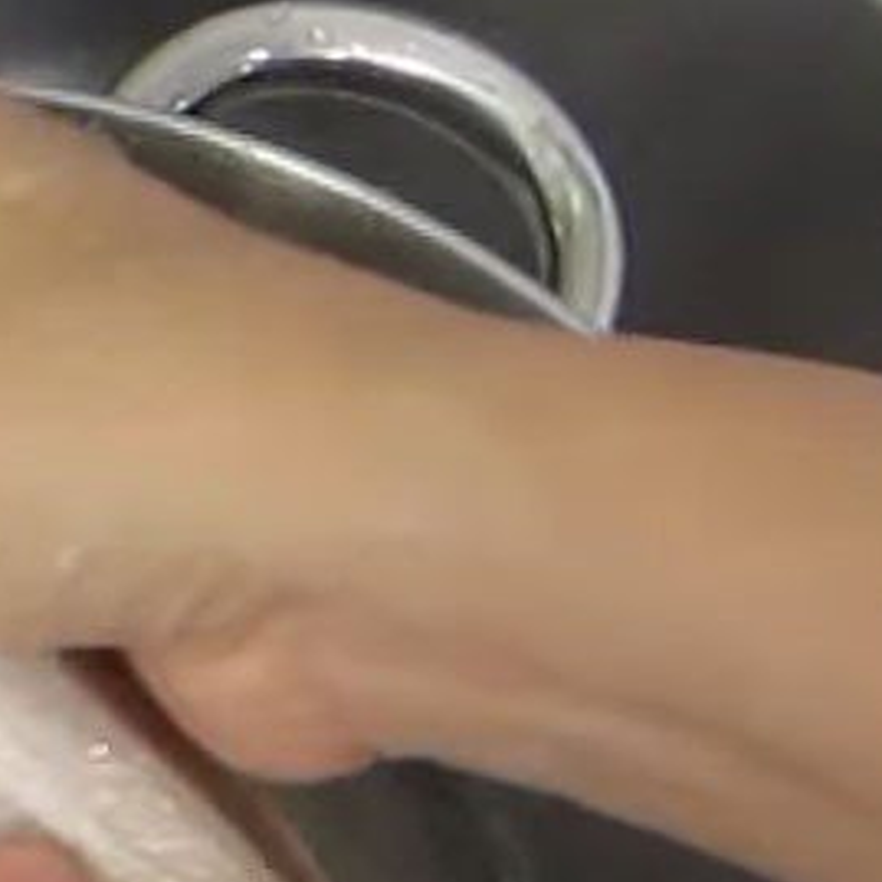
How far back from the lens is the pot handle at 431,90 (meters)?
About 0.892m.
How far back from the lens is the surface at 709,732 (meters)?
About 0.776m.
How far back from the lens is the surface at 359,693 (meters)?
About 0.797m.
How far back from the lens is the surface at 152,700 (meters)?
About 0.820m.
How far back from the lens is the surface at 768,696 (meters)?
About 0.766m.
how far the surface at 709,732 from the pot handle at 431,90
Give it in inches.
Around 6.1in, point to point.
